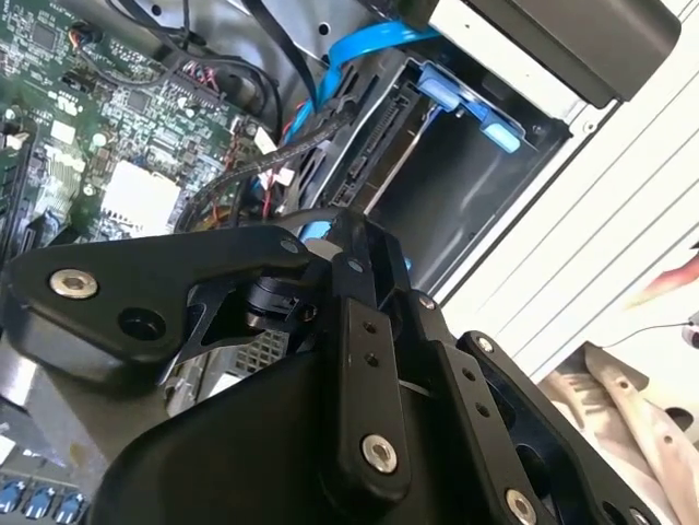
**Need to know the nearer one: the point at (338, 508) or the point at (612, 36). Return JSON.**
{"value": "point at (338, 508)"}

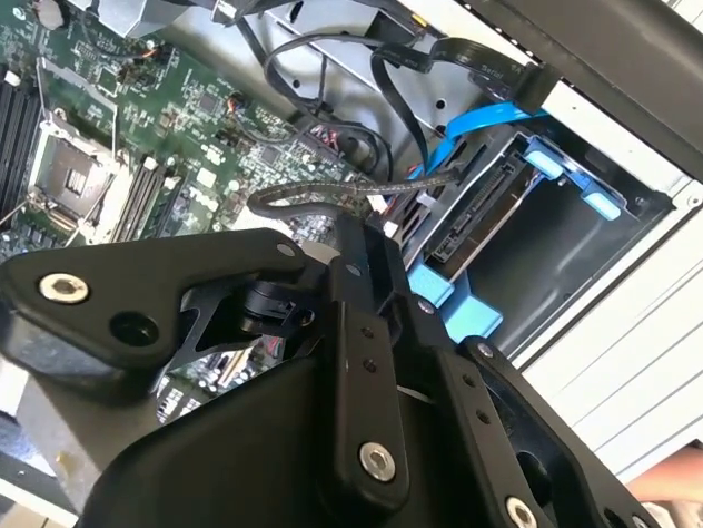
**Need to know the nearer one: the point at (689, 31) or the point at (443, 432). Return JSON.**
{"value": "point at (443, 432)"}

